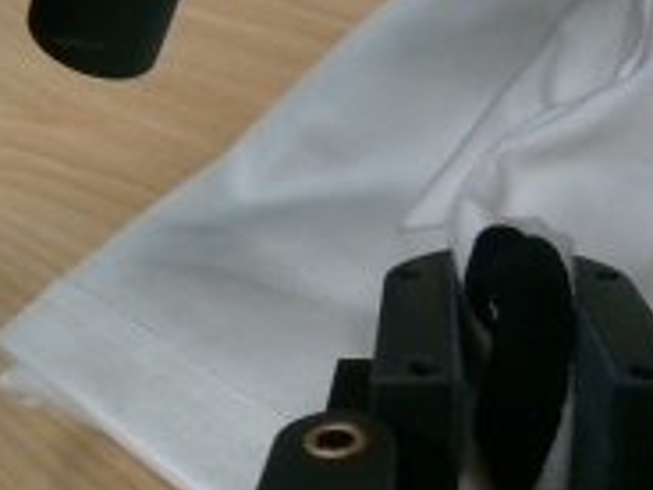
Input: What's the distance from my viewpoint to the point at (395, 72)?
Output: 0.228 metres
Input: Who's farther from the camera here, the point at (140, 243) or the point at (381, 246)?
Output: The point at (140, 243)
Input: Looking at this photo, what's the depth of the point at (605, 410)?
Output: 0.071 metres
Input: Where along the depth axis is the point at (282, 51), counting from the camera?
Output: 0.274 metres
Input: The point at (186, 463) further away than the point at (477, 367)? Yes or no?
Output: Yes
